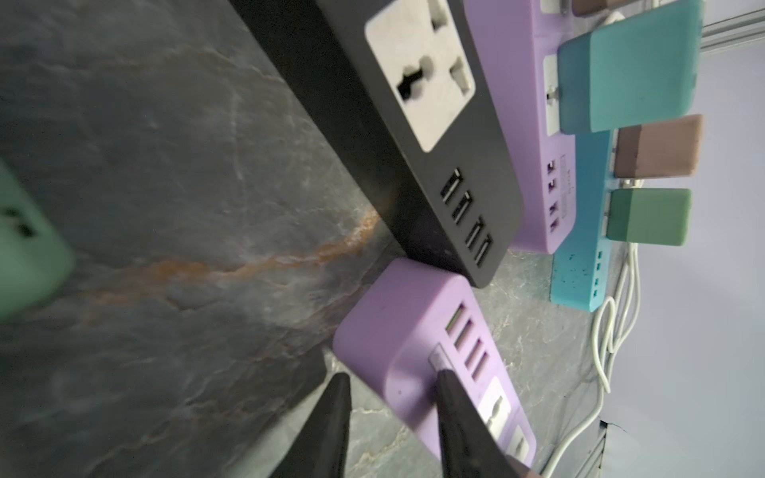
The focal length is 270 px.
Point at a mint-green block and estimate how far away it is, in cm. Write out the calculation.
Location: (649, 214)
Endpoints: (647, 243), (650, 189)
Size in the image = sqrt((650 - 647)**2 + (243 - 189)**2) = 54 px
Real size ~ 4.0 cm
Depth = focal length * real size / size in the image = 270 * 4.0 / 54 = 20.0 cm
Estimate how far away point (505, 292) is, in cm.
18.9
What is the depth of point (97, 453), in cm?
6.4
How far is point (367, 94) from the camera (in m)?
0.067
